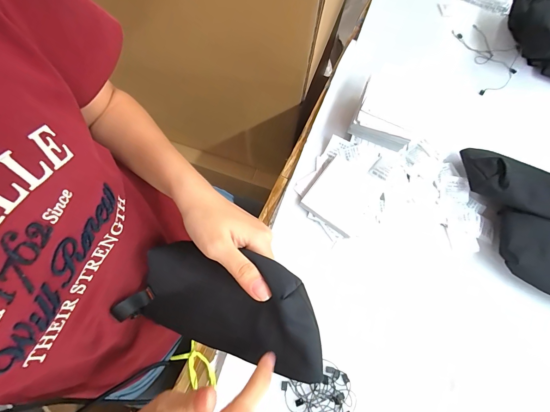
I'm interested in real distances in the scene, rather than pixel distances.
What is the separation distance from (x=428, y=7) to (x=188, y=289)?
29.53 inches

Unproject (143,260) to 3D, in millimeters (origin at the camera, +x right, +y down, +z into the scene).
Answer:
(-139, 58, 299)

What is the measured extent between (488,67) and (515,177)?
0.299m

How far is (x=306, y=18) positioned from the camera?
1.288 feet

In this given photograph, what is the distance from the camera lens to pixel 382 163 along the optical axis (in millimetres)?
451

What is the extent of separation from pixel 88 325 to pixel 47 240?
0.108 meters

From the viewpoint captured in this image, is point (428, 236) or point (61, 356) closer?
point (61, 356)

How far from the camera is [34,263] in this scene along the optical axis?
0.201 meters

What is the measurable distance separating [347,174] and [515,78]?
442 mm

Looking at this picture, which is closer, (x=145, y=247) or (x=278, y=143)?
(x=145, y=247)

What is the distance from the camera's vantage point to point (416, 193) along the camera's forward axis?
1.478ft

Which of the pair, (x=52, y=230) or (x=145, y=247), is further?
(x=145, y=247)

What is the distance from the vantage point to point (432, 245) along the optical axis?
0.433 metres

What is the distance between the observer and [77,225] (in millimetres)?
226

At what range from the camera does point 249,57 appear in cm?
49.7

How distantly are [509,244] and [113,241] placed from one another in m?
0.498

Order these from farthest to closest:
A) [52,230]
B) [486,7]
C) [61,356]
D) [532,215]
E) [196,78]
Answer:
[486,7], [196,78], [532,215], [61,356], [52,230]

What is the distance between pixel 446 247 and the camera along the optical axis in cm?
43.4

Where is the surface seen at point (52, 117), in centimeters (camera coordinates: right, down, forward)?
(-16.5, -6.6, 20.9)

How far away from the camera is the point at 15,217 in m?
0.189

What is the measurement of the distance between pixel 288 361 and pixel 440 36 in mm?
720

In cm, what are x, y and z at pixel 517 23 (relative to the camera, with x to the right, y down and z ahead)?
(47.1, -35.6, 55.0)

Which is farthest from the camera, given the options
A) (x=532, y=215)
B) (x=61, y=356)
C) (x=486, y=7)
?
(x=486, y=7)
